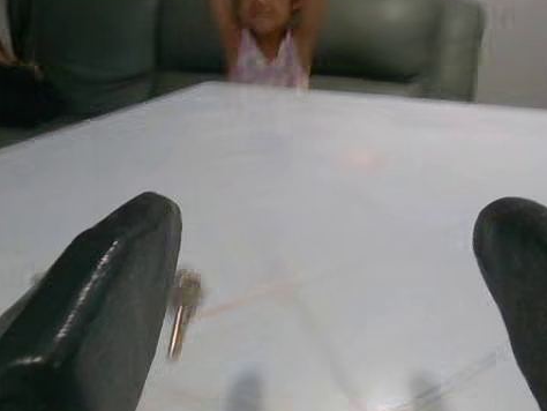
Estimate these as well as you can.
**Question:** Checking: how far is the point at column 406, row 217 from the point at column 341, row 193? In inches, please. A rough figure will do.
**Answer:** 3 in

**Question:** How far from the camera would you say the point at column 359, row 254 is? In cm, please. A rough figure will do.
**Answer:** 34 cm

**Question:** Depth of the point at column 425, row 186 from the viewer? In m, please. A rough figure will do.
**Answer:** 0.46 m

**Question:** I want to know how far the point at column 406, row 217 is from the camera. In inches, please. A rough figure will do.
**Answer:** 15 in

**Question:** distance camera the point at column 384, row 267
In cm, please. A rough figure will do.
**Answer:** 32 cm

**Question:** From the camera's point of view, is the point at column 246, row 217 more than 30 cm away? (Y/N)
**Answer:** Y

